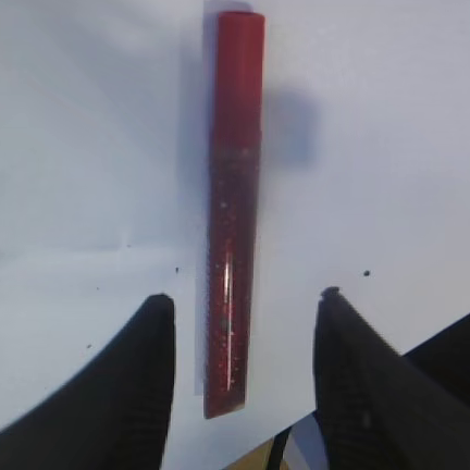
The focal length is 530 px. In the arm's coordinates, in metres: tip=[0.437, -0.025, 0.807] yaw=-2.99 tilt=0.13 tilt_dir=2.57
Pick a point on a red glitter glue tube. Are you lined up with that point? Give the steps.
Red glitter glue tube: at (232, 209)
Going straight down, the gripper lands at: (234, 254)
Error right in the picture: about -0.001 m
Error up in the picture: about 0.014 m
Picture right, in the arm's axes = (cos(yaw), sin(yaw)) = (cos(-2.99), sin(-2.99)) = (-0.989, -0.151)
Picture up, in the arm's axes = (-sin(yaw), cos(yaw)) = (0.151, -0.989)
Move = error right * picture right + error up * picture up = -0.001 * (-0.989, -0.151) + 0.014 * (0.151, -0.989) = (0.003, -0.014) m
Goal = tip + move = (0.437, -0.025) + (0.003, -0.014) = (0.440, -0.039) m
Length of the move = sqrt(0.003^2 + (-0.014)^2) = 0.014 m
Lined up (within 0.02 m)? 0.014 < 0.02, so yes
